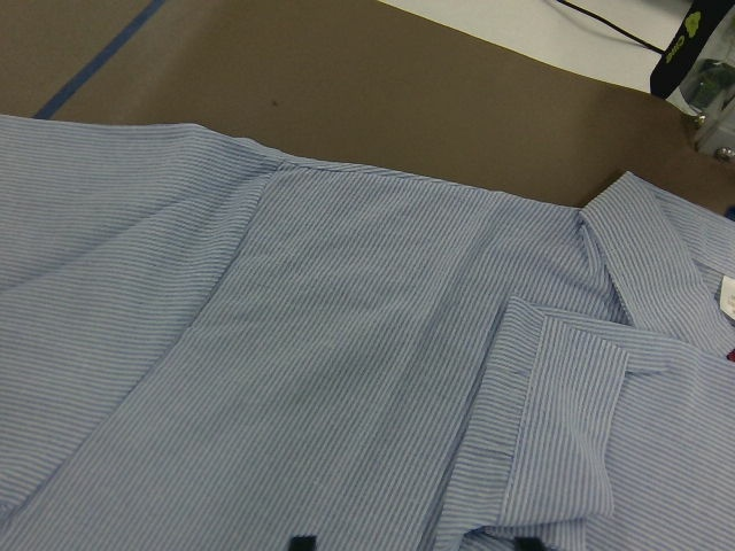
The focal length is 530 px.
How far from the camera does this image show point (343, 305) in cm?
27.8

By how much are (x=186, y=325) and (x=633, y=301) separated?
0.761 ft

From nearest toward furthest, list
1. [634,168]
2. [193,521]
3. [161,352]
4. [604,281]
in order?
1. [193,521]
2. [161,352]
3. [604,281]
4. [634,168]

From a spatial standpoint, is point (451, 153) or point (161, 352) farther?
point (451, 153)

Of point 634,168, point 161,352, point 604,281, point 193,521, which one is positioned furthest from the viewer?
point 634,168

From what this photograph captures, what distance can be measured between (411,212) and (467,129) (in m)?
0.074

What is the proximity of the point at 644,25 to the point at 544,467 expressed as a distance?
47.9 centimetres

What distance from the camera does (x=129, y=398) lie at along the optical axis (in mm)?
253

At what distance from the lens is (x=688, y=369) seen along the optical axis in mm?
261

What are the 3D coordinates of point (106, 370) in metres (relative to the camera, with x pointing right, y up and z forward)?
(-0.128, -0.047, 0.258)

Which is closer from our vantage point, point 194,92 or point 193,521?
point 193,521

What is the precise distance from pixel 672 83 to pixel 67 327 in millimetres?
383

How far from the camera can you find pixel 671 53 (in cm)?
32.9

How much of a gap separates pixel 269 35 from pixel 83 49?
4.85 inches

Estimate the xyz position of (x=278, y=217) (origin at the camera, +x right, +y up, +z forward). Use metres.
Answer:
(-0.051, 0.032, 0.299)

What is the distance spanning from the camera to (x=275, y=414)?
0.252 meters

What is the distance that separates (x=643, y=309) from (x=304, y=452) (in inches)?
7.41

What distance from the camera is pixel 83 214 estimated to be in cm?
29.4

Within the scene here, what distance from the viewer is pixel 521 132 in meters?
0.332

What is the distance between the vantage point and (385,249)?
0.293 meters

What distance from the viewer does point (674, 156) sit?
323mm

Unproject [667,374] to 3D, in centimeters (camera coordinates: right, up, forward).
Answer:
(14.8, -5.0, 26.2)

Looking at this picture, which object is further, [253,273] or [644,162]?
[644,162]
